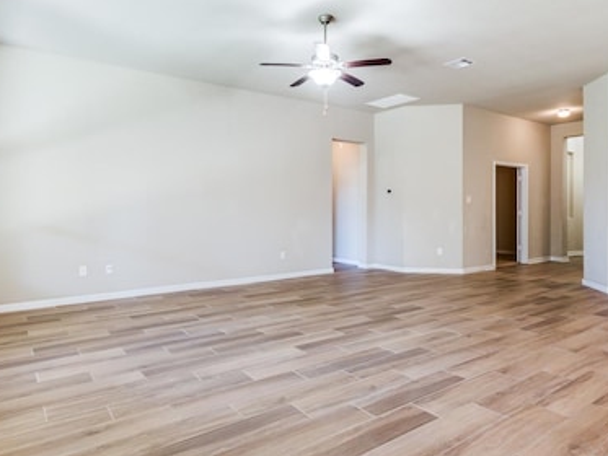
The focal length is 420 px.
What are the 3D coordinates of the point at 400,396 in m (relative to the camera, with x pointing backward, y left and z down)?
(-2.67, -0.58, 1.03)

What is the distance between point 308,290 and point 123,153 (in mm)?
3069

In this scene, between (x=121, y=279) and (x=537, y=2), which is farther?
(x=121, y=279)

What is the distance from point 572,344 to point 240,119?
4913mm

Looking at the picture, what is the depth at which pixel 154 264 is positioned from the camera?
5.57 m

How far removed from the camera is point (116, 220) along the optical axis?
523 centimetres

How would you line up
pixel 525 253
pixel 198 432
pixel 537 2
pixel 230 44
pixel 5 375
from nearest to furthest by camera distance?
pixel 198 432, pixel 5 375, pixel 537 2, pixel 230 44, pixel 525 253

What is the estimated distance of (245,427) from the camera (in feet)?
7.48

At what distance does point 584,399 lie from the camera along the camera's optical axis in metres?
2.66

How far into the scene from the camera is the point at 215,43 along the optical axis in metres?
4.44

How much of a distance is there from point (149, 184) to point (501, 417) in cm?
467

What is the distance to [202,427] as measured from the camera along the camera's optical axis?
2277mm

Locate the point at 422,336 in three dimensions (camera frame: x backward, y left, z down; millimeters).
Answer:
(-3896, -1063, 965)

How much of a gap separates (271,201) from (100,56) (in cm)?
310

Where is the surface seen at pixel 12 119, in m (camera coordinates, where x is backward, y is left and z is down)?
(-4.53, 3.25, -1.21)

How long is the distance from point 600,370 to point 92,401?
11.3 ft

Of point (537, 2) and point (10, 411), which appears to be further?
point (537, 2)

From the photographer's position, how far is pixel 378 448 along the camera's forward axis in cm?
210

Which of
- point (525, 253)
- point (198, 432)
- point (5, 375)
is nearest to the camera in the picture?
point (198, 432)

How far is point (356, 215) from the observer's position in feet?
27.2

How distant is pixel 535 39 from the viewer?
4468 mm

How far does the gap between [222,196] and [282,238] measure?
1.29 m

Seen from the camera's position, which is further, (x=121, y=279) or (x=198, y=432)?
(x=121, y=279)
